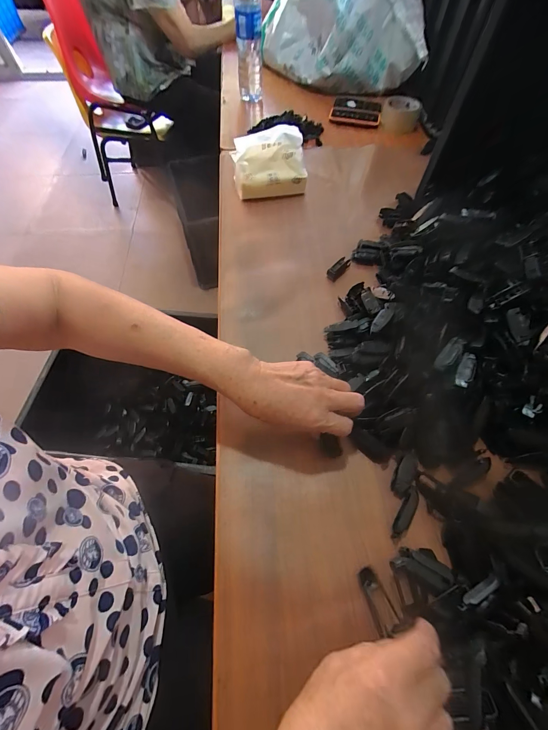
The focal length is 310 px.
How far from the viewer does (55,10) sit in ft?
3.665

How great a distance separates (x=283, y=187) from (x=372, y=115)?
46.8cm

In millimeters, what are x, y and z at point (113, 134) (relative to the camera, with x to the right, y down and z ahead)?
(-703, -1007, 1357)

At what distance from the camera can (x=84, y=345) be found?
12.47 inches

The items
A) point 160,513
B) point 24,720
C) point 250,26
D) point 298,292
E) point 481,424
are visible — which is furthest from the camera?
point 250,26

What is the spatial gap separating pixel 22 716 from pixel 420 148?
112.7 centimetres

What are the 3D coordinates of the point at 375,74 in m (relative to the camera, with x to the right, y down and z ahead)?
(0.303, -0.866, 0.925)

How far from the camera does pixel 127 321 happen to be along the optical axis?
30.4 cm

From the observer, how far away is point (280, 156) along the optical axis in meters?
0.599

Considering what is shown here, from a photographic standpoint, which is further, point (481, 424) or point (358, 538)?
point (481, 424)

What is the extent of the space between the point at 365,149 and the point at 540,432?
2.424ft

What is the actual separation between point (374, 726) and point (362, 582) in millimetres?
112

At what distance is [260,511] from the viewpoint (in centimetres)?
33.3

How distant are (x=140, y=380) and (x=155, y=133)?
113.6 cm

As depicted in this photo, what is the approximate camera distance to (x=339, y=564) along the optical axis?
12.13 inches

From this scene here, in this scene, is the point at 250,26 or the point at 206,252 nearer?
the point at 250,26

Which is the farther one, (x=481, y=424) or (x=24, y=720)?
(x=481, y=424)

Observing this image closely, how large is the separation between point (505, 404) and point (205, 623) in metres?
0.454

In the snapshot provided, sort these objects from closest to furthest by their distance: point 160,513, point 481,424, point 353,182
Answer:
point 481,424
point 160,513
point 353,182

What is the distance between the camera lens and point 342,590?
296 mm

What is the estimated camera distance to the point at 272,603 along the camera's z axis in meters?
0.293

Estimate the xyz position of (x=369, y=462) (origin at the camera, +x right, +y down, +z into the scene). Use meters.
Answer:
(0.112, 0.114, 0.363)

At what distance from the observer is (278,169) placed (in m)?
0.604
